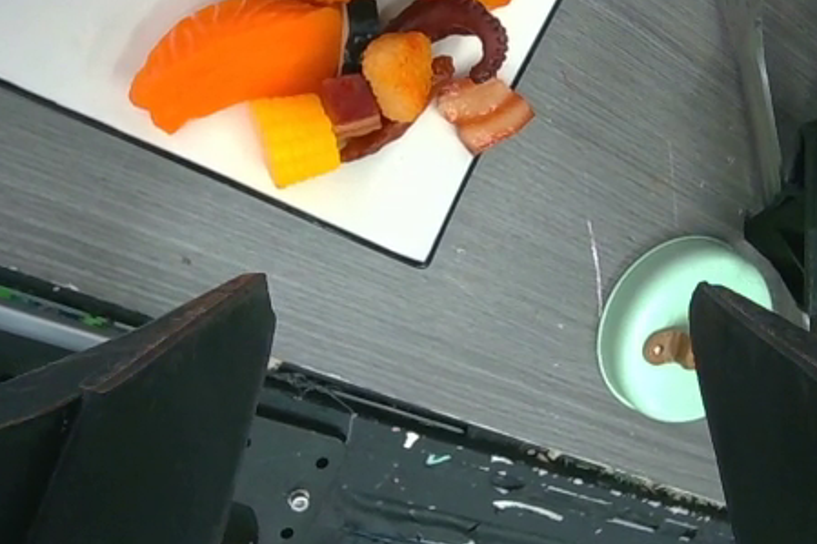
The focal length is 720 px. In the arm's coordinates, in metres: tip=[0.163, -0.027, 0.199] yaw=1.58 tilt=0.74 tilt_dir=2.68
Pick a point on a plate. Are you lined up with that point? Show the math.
Plate: pixel (50, 10)
Where the gripper would land if lowered straight down: (339, 170)
Error right in the picture ≈ -0.099 m
Error up in the picture ≈ 0.062 m
Picture right, in the arm's axes = (cos(yaw), sin(yaw)) = (cos(1.58), sin(1.58)) = (-0.009, 1.000)
Picture up, in the arm's axes = (-sin(yaw), cos(yaw)) = (-1.000, -0.009)
Move = error right × picture right + error up × picture up = -0.099 × (-0.009, 1.000) + 0.062 × (-1.000, -0.009) = (-0.061, -0.100) m
Target = tip + move = (0.163, -0.027) + (-0.061, -0.100) = (0.102, -0.127) m
Distance to move = √((-0.061)² + (-0.100)²) = 0.117 m
Lined up (within 0.02 m)? 0.117 ≥ 0.02, so no
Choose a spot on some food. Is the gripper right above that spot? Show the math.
Food: pixel (253, 46)
Where the gripper would land if lowered straight down: (339, 170)
Error right in the picture ≈ -0.030 m
Error up in the picture ≈ 0.049 m
Picture right, in the arm's axes = (cos(yaw), sin(yaw)) = (cos(1.58), sin(1.58)) = (-0.009, 1.000)
Picture up, in the arm's axes = (-sin(yaw), cos(yaw)) = (-1.000, -0.009)
Move = error right × picture right + error up × picture up = -0.030 × (-0.009, 1.000) + 0.049 × (-1.000, -0.009) = (-0.049, -0.030) m
Target = tip + move = (0.163, -0.027) + (-0.049, -0.030) = (0.114, -0.057) m
Distance to move = √((-0.049)² + (-0.030)²) = 0.057 m
Lined up (within 0.02 m)? 0.057 ≥ 0.02, so no
